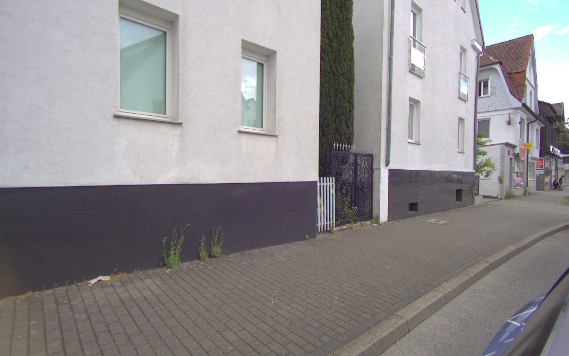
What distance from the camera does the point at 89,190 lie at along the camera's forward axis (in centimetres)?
347

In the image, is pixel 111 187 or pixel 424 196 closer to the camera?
pixel 111 187

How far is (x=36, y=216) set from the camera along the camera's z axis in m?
3.13

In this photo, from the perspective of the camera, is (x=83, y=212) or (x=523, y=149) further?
(x=523, y=149)

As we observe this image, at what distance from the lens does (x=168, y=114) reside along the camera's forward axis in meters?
4.38

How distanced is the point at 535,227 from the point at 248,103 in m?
8.56

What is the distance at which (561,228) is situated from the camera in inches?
333

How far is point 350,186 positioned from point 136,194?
521 centimetres

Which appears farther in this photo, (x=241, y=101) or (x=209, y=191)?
(x=241, y=101)

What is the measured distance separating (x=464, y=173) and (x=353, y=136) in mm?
7945

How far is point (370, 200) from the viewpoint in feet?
27.4

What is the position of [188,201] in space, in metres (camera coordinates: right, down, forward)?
(-1.35, 0.38, 4.29)

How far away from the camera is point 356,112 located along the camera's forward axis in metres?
8.68

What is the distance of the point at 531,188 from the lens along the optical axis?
23.6 m

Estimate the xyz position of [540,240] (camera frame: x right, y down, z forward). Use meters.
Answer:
(6.22, 1.51, 7.04)

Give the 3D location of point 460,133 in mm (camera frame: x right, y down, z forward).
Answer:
(7495, -1641, 12286)

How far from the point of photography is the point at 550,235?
25.2 feet

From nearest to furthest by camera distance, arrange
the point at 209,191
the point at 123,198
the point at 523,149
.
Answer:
the point at 123,198
the point at 209,191
the point at 523,149

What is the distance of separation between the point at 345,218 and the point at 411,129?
4628 millimetres

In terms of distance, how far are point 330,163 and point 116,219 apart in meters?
4.99

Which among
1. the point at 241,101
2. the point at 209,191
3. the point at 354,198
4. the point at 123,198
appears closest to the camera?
the point at 123,198

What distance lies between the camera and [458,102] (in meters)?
12.0

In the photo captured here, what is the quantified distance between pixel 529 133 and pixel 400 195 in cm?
2209
